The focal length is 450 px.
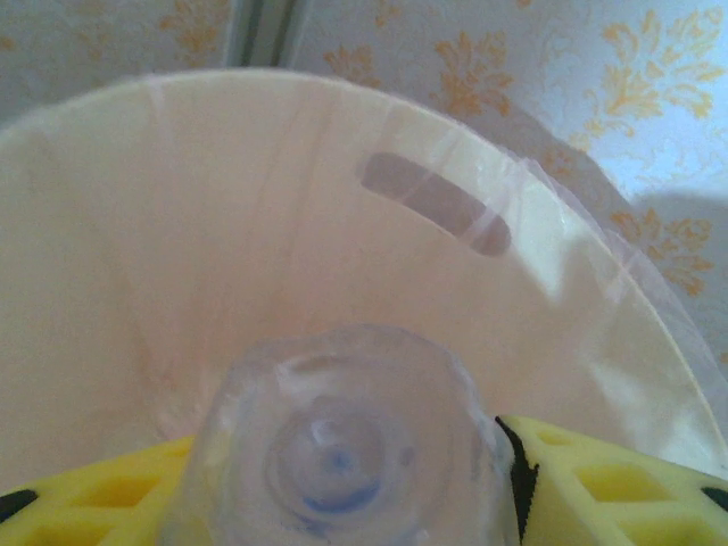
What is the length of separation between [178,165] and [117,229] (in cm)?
3.3

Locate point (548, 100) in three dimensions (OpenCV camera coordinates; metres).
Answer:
(0.104, -0.095, 0.243)

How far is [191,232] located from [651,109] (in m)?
0.226

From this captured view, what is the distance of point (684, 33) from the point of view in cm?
19.4

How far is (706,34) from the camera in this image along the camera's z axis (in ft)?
0.623

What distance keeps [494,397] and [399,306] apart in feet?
0.253

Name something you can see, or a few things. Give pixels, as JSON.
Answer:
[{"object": "clear plastic bottle", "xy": [341, 439]}]

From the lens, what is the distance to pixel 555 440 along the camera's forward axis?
7.8 cm

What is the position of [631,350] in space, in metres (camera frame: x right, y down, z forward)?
(0.119, 0.033, 0.193)

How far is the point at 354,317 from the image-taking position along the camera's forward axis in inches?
11.67

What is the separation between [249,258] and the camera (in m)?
0.245

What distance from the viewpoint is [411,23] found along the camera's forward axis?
0.272m

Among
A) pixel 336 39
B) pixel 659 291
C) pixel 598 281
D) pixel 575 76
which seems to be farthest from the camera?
pixel 336 39

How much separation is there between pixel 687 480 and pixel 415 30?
27.5 centimetres

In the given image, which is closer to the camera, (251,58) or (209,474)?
(209,474)

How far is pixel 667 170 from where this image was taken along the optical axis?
222mm

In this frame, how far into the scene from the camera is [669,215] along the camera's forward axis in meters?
0.231

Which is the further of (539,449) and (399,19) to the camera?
(399,19)
